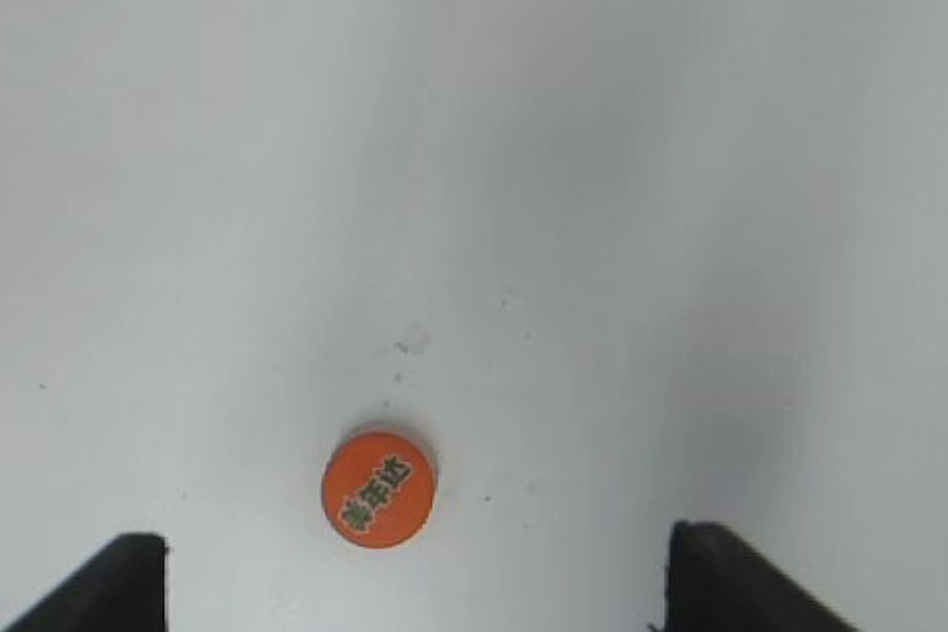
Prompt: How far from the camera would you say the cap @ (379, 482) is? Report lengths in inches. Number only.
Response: 9.4

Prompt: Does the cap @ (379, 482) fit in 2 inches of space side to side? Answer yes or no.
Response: Yes.

